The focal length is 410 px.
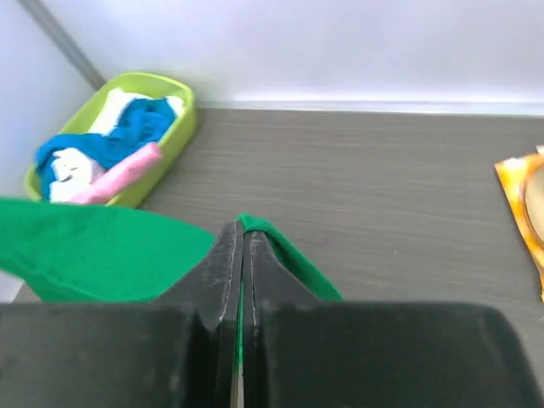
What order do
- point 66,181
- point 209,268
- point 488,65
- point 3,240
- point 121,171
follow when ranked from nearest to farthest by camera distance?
point 209,268 < point 3,240 < point 488,65 < point 121,171 < point 66,181

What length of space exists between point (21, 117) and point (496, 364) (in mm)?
974

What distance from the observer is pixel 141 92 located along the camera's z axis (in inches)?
36.02

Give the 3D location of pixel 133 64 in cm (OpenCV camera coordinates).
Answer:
(-31.2, -31.3, 89.7)

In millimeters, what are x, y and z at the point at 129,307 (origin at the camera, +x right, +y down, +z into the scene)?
(-12, 9, 34)

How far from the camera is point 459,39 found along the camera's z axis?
616mm

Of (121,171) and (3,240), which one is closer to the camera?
(3,240)

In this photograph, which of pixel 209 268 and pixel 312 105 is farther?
pixel 312 105

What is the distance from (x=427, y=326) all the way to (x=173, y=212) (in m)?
0.766

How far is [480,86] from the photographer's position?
682 millimetres

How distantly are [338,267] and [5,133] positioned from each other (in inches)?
27.58

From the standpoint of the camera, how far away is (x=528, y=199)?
0.570 m

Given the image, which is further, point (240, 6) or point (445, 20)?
point (240, 6)

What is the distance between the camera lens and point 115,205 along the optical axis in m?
0.736

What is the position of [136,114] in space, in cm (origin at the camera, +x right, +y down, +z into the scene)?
(-28.0, -18.5, 83.1)

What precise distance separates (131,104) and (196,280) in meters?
0.871

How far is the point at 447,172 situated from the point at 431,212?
0.075 meters

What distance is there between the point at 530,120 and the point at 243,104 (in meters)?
0.523

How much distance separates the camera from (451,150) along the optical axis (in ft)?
2.204

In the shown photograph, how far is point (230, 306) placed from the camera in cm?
7.6

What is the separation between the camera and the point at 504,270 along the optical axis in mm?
561

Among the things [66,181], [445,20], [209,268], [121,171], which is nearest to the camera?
[209,268]

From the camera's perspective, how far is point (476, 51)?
2.053ft
